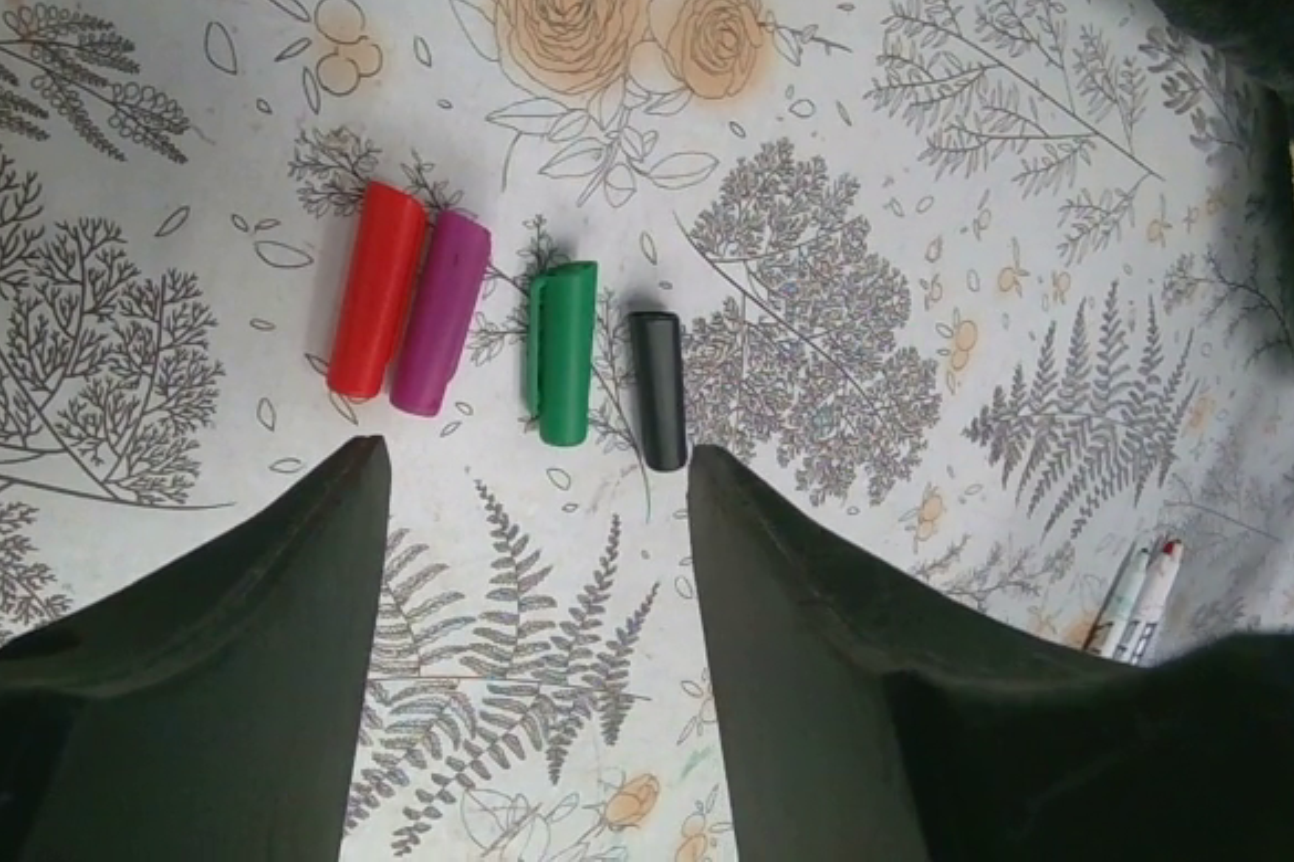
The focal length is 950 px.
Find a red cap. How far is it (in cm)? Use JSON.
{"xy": [392, 222], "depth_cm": 18.0}
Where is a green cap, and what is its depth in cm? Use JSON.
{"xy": [562, 299], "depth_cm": 20.6}
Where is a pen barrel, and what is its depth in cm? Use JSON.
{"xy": [653, 326], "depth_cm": 22.2}
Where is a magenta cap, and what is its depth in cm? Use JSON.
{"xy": [458, 242], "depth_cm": 18.9}
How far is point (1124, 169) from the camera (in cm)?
32.7
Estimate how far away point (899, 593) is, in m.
0.088
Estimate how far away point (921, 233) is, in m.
0.278
